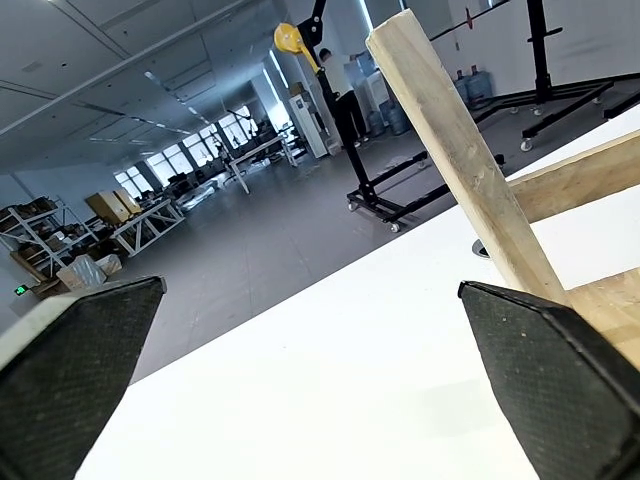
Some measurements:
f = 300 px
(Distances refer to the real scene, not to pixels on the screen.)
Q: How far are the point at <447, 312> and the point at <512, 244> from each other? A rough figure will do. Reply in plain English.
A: 177 millimetres
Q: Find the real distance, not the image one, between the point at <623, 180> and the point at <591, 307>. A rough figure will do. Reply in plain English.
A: 105 millimetres
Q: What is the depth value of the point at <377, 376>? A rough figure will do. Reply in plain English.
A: I'd say 268 millimetres.
